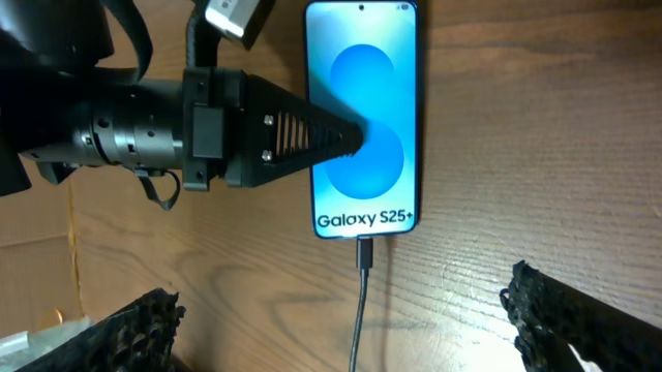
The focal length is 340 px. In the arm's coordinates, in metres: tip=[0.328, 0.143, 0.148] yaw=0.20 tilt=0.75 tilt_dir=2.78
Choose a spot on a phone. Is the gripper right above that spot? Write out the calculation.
Phone: at (362, 34)
Spot straight below the gripper: (479, 229)
Gap right in the picture ≈ -0.066 m
Gap up in the picture ≈ 0.127 m
Picture right, in the arm's axes = (cos(yaw), sin(yaw)) = (cos(0.20), sin(0.20)) = (0.980, 0.199)
Picture up, in the arm's axes = (-sin(yaw), cos(yaw)) = (-0.199, 0.980)
Move = gap right × picture right + gap up × picture up = -0.066 × (0.980, 0.199) + 0.127 × (-0.199, 0.980) = (-0.090, 0.111) m
New position = tip + move = (0.328, 0.143) + (-0.090, 0.111) = (0.238, 0.254) m
Distance to move = √((-0.090)² + 0.111²) = 0.143 m
Lined up (within 0.02 m)? 0.143 ≥ 0.02, so no
